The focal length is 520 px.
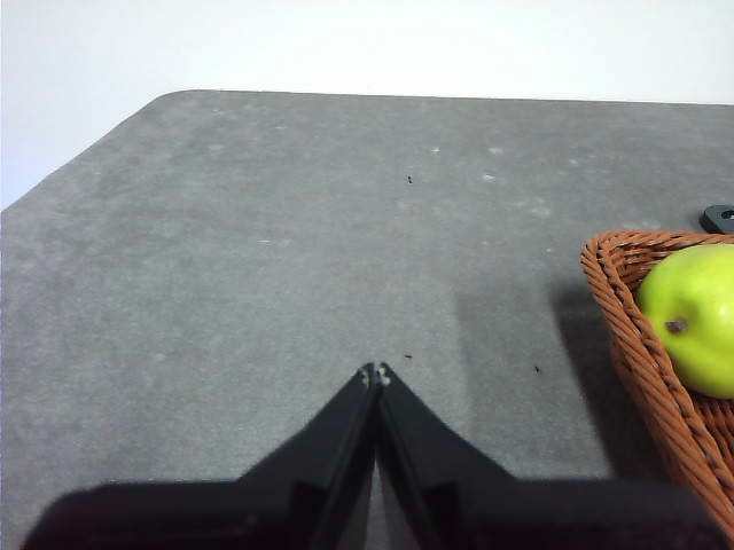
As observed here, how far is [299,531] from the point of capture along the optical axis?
58 millimetres

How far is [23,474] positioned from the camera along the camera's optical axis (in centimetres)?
23.6

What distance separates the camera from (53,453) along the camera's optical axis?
246 millimetres

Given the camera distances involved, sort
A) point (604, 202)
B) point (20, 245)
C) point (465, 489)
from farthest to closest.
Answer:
point (604, 202) → point (20, 245) → point (465, 489)

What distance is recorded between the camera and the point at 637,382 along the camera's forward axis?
8.49 inches

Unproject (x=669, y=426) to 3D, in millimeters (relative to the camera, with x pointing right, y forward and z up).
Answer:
(105, 188, -54)

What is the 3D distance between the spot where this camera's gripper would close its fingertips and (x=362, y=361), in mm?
168

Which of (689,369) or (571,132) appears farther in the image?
(571,132)

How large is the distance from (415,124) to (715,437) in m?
0.48

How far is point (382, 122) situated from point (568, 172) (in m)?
0.23

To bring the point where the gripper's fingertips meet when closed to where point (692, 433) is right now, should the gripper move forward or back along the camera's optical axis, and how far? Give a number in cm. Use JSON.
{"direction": "forward", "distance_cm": 5.0}

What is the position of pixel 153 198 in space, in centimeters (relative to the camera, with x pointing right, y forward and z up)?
(-19.6, 46.0, 6.8)

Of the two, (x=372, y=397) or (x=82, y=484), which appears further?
(x=82, y=484)

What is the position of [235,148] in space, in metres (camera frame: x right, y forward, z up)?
(-0.150, 0.560, 0.137)

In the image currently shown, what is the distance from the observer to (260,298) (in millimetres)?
345

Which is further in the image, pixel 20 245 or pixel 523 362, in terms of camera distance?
pixel 20 245

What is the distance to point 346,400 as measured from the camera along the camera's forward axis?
108 mm

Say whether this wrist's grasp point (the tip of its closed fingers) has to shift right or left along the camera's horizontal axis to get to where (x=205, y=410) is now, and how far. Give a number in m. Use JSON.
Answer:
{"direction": "left", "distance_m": 0.087}

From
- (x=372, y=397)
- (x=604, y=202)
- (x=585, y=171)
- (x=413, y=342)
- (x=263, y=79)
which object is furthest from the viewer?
(x=263, y=79)

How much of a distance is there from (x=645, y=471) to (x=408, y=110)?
1.757 ft

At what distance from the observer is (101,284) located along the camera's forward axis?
355 millimetres

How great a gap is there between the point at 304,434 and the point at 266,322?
238 millimetres

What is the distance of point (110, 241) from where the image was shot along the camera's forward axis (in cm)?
40.0

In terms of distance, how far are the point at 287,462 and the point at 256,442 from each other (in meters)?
0.18

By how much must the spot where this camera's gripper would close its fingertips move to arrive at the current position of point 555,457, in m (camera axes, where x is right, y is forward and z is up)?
(0.085, 0.116, -0.060)

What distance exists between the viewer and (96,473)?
237 mm

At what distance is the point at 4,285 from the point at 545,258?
380 millimetres
